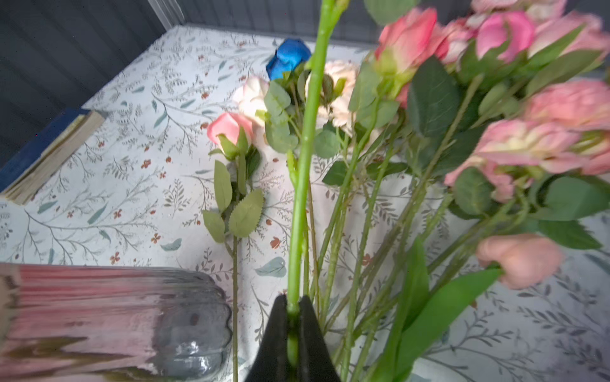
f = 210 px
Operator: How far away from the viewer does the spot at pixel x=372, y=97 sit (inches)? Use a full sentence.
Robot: The spot at pixel x=372, y=97 has a depth from the camera of 8.8 inches.
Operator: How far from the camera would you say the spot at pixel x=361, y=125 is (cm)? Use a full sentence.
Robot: Relative to the camera, the spot at pixel x=361, y=125 sits at a depth of 22.1 centimeters.
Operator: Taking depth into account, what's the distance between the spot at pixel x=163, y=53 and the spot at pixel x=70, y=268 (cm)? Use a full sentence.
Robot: The spot at pixel x=70, y=268 lies at a distance from the spot at pixel x=163, y=53 of about 54.5 centimeters.
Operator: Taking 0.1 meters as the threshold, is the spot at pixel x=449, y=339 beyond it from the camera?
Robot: Yes.
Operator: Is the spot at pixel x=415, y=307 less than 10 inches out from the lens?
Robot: Yes.
